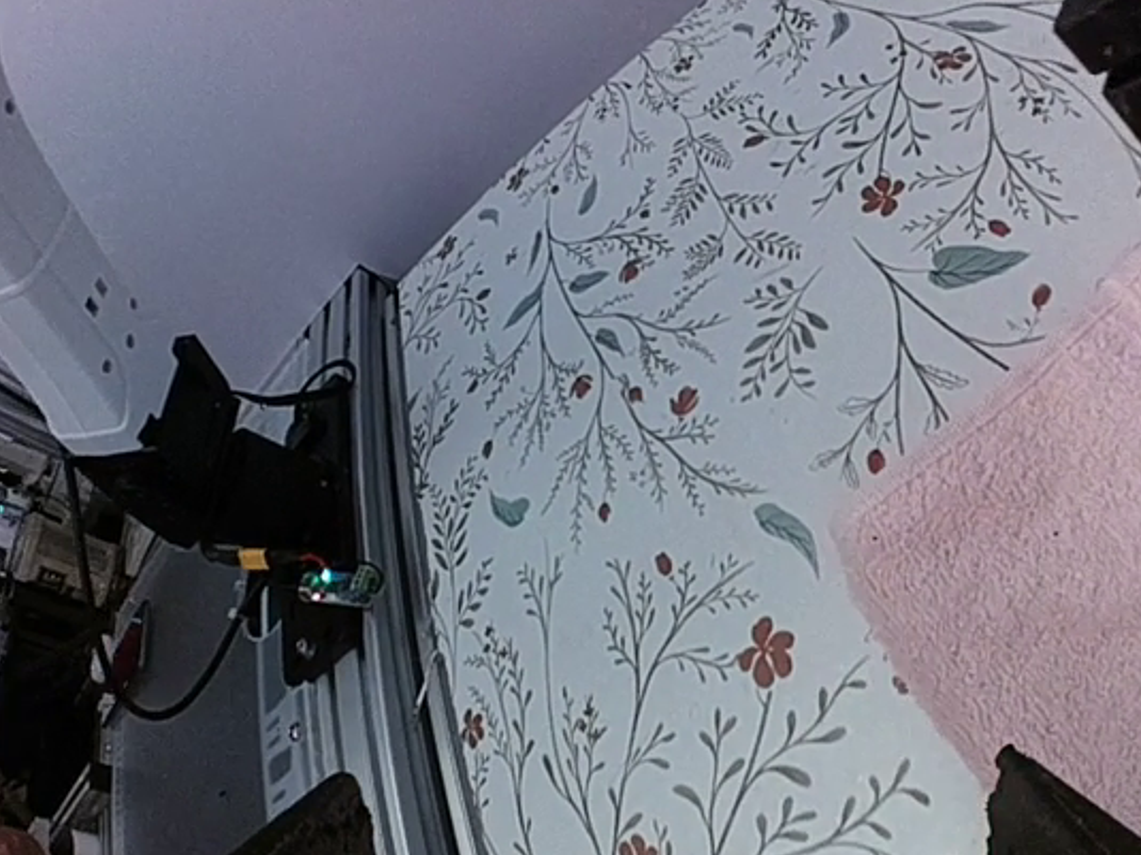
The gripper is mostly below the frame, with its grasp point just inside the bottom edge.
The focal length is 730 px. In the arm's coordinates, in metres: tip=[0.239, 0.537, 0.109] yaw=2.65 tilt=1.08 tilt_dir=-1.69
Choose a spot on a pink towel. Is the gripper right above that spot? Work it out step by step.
Pink towel: pixel (1103, 576)
Spot straight below the gripper: (902, 807)
Offset right in the image ≈ 0.061 m
Offset up in the image ≈ 0.047 m
Image right, in the arm's axes = (cos(yaw), sin(yaw)) = (cos(2.65), sin(2.65)) = (-0.882, 0.472)
Image up, in the arm's axes = (-sin(yaw), cos(yaw)) = (-0.472, -0.882)
Move = offset right × image right + offset up × image up = 0.061 × (-0.882, 0.472) + 0.047 × (-0.472, -0.882) = (-0.076, -0.013) m
New position = tip + move = (0.239, 0.537) + (-0.076, -0.013) = (0.163, 0.524) m
Distance to move = √((-0.076)² + (-0.013)²) = 0.077 m
Lined up (within 0.02 m)? 0.077 ≥ 0.02, so no
